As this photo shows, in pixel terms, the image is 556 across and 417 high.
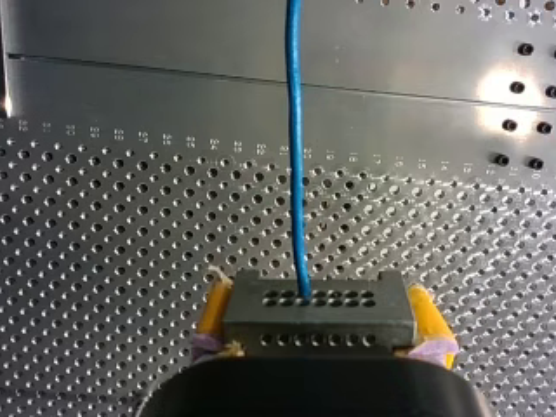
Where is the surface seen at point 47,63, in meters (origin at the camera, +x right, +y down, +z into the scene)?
(-0.185, -0.117, 0.442)

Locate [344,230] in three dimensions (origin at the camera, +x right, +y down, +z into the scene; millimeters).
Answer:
(61, 20, 471)

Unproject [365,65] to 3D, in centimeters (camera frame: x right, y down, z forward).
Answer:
(7.2, -11.7, 42.6)

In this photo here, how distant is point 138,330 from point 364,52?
1.073 ft

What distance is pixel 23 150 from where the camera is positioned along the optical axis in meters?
0.463

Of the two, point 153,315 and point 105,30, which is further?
point 153,315

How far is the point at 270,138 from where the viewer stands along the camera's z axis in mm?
448

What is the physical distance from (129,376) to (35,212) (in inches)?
7.07

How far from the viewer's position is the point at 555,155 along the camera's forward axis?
17.20 inches

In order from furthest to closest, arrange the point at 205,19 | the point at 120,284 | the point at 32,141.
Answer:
the point at 120,284, the point at 32,141, the point at 205,19

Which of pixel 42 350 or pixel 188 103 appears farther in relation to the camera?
pixel 42 350

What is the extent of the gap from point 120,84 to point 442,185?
0.930ft

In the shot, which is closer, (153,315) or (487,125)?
(487,125)

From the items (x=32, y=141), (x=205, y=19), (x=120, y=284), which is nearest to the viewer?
(x=205, y=19)

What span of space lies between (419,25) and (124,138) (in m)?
0.260

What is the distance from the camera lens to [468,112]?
0.431 m

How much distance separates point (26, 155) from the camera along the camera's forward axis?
1.533 feet

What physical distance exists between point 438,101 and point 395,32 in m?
0.067

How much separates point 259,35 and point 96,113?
15.1 cm

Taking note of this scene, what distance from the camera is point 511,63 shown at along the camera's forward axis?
1.374ft

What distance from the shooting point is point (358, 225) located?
0.465 m

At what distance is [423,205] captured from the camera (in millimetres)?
456

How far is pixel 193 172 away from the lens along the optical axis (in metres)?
0.463
